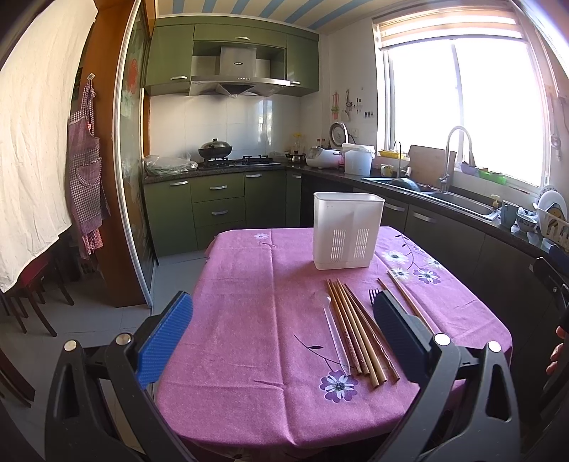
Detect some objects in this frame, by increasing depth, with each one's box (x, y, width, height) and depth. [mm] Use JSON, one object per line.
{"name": "wooden chopstick", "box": [336, 280, 51, 107], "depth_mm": 214}
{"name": "clear plastic knife", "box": [322, 294, 29, 82], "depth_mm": 262}
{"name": "wooden chopstick", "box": [329, 280, 41, 95], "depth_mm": 265}
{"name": "wooden chopstick", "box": [344, 284, 56, 97], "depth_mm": 293}
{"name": "wooden chopstick", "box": [326, 280, 36, 95], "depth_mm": 304}
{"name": "white plastic container", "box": [313, 192, 72, 78], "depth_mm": 423}
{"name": "wooden cutting board", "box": [408, 145, 48, 43], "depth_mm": 1205}
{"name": "white plastic bucket", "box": [345, 150, 28, 26], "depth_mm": 1405}
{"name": "stainless steel range hood", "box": [189, 47, 102, 49], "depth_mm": 1545}
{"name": "white rice cooker", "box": [305, 146, 37, 22], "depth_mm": 1629}
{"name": "black wok", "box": [198, 138, 34, 22], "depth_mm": 1762}

